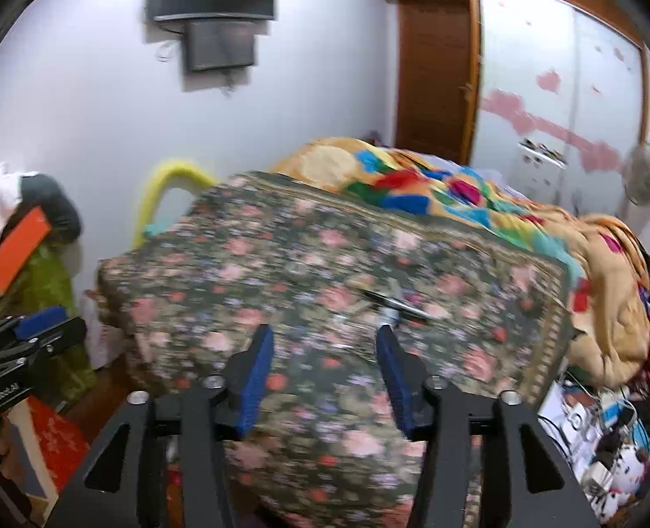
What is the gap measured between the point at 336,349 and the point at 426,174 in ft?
2.763

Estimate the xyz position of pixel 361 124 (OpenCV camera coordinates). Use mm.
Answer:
(349, -1307, 2202)

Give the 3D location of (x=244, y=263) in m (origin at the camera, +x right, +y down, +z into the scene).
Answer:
(-0.172, -0.002, 0.541)

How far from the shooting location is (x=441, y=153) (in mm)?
2340

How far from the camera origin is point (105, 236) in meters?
0.887

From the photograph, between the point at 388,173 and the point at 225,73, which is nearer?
the point at 388,173

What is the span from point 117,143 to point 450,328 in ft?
4.342

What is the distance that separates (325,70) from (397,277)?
5.859 feet

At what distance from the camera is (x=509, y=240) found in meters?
0.460

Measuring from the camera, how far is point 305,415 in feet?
0.964

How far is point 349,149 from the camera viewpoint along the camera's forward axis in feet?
2.700

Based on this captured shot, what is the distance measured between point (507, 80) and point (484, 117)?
386 mm

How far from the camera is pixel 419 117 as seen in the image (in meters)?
2.292

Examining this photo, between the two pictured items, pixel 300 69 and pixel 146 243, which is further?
pixel 300 69

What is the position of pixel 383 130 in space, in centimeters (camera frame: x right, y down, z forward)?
(64.5, -146.5, 256.3)

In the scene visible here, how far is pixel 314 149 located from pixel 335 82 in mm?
1342

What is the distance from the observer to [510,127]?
53.48 inches

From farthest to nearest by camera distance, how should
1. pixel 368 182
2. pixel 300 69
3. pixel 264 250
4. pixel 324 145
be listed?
pixel 300 69, pixel 324 145, pixel 368 182, pixel 264 250

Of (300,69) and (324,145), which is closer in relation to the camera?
(324,145)

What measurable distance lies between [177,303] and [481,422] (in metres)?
0.493

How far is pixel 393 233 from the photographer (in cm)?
54.7

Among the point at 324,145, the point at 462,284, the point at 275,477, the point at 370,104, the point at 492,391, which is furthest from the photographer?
the point at 370,104

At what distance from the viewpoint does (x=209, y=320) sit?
16.53 inches
